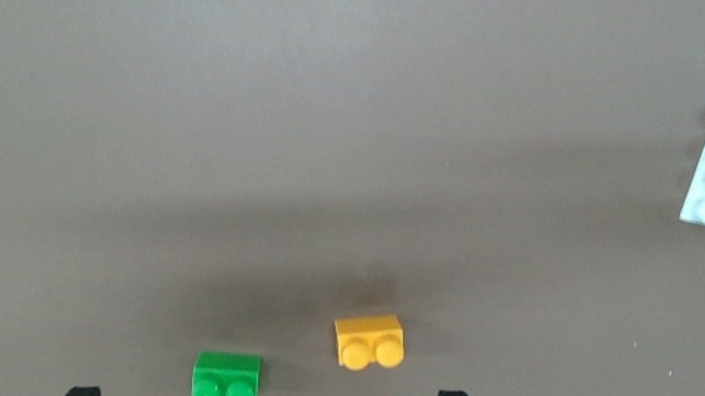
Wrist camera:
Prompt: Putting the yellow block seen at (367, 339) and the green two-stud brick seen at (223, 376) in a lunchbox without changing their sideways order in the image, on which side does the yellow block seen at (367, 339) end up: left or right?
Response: Right

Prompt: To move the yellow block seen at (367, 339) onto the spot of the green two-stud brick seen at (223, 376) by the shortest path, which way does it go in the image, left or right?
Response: Left

